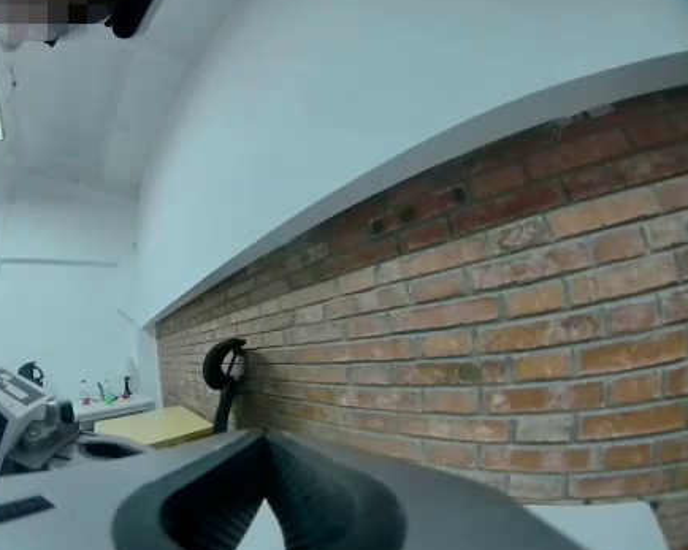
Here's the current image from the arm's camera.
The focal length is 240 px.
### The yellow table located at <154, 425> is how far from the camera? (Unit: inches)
31.8 in

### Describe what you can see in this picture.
A tilted indoor view shows a long brick wall below a white upper wall, with a black headrest, a yellow surface, a white counter holding bottles, and grey equipment in the foreground.

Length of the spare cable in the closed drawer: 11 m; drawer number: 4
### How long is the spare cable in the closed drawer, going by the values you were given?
The spare cable is 11 m long.

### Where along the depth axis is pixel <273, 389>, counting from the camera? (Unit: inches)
28.0 in

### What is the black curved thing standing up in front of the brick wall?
A chair's headrest

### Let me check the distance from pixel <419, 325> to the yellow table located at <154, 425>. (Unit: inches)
51.4 in

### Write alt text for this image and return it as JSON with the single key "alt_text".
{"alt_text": "Wide-angle view of a room with an exposed brick wall, white upper walls and grey equipment in the foreground"}

